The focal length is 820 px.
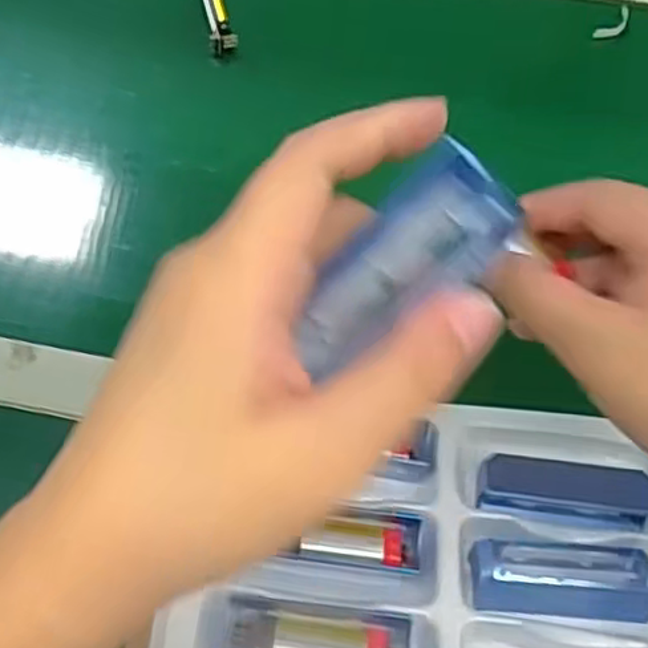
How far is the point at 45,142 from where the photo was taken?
1.411 m

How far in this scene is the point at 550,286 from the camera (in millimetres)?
308

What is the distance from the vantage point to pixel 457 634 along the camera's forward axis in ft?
1.143

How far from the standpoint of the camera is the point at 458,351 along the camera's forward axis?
0.216 metres

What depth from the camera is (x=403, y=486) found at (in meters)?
0.393

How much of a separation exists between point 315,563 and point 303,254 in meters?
0.202

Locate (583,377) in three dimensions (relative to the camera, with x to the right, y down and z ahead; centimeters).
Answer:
(9.4, 2.0, 30.2)

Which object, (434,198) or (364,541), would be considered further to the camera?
(364,541)

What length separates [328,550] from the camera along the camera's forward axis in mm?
374

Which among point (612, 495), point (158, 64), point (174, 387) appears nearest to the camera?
point (174, 387)

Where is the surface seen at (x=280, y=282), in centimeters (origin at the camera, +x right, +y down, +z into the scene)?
(-1.1, -1.1, 20.8)

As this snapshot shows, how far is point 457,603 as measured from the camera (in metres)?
0.357

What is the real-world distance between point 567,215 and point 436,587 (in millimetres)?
168

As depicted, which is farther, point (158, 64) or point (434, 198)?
point (158, 64)

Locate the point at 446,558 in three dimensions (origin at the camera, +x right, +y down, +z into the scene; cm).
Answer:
(5.5, 10.5, 37.0)

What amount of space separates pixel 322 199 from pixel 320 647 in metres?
0.212

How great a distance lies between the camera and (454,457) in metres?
0.403

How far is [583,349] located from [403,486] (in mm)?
129

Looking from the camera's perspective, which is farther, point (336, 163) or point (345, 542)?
point (345, 542)

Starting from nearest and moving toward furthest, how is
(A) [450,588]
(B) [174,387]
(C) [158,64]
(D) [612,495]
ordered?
(B) [174,387]
(A) [450,588]
(D) [612,495]
(C) [158,64]

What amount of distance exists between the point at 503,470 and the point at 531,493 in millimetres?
17

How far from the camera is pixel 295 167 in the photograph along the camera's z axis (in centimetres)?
20.9

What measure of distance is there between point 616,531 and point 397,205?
23.8 cm
